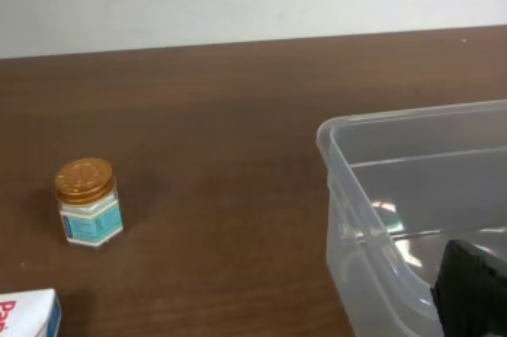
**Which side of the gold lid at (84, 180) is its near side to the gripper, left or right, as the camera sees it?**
Right

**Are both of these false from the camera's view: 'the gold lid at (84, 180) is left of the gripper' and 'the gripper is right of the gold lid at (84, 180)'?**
No

